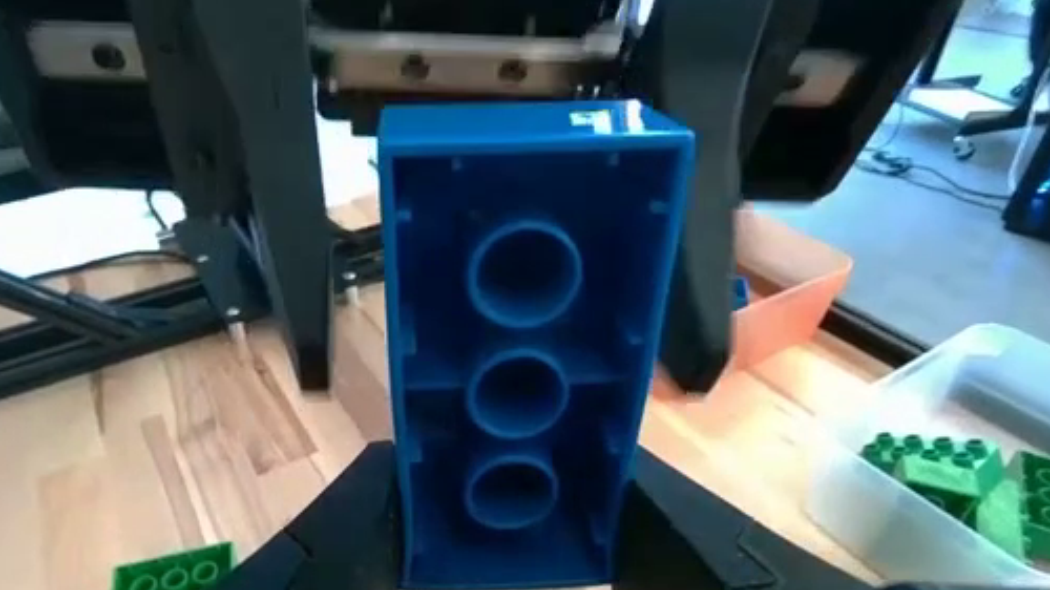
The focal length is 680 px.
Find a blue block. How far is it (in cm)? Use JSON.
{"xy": [528, 404], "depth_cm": 8.9}
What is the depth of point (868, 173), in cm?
296.6
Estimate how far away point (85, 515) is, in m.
0.43
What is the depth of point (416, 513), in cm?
10.1
